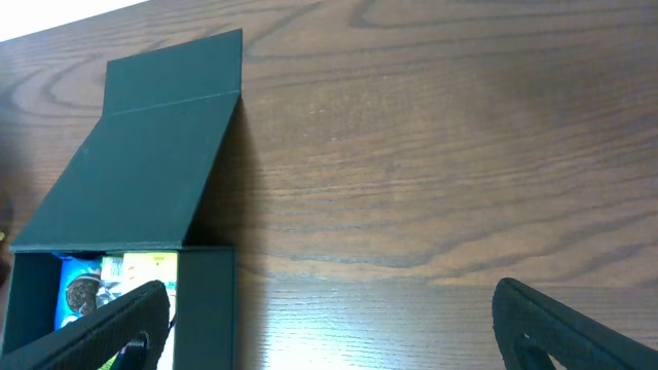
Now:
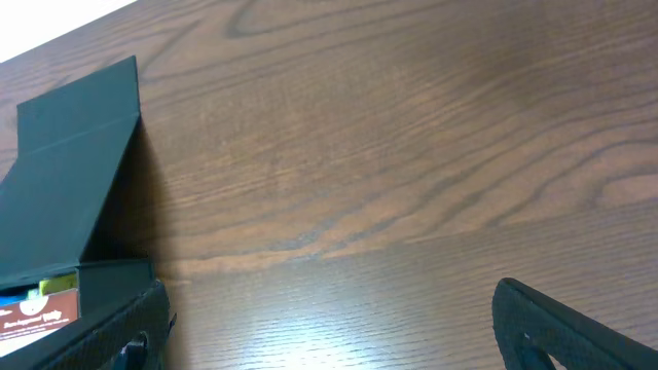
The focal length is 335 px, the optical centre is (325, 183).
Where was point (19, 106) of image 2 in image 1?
[109, 63]
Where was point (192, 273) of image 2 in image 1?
[280, 272]
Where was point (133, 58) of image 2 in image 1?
[239, 31]
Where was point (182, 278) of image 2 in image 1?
[267, 274]
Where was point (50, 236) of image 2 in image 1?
[145, 210]
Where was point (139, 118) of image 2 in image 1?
[239, 97]
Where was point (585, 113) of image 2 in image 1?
out of view
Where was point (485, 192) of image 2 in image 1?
[644, 247]
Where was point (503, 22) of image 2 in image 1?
out of view
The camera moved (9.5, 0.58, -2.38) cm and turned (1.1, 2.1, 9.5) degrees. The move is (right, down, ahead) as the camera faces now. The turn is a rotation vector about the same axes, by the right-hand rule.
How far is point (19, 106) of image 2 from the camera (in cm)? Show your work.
In image 1: (109, 63)
Lens distortion: small
Corrected for the turn = (109, 63) rotated by (-1.1, -2.1, -9.5) degrees = (76, 106)
Disparity in x = 76 - 19 = 57 px
Pixels from centre = 76 - 325 = -249 px
Depth = (focal length * move right - pixels from centre * move ahead) / disparity = (335 * 9.5 - (-249) * (-2.38)) / 57 = (3182.5 - 592.62) / 57 = 2589.88 / 57 = 45.4 cm
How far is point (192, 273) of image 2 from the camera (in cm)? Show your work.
In image 1: (280, 272)
Lens distortion: small
Corrected for the turn = (280, 272) rotated by (-1.1, -2.1, -9.5) degrees = (283, 287)
Disparity in x = 283 - 192 = 91 px
Pixels from centre = 283 - 325 = -42 px
Depth = (focal length * move right - pixels from centre * move ahead) / disparity = (335 * 9.5 - (-42) * (-2.38)) / 91 = (3182.5 - 99.96) / 91 = 3082.54 / 91 = 33.9 cm
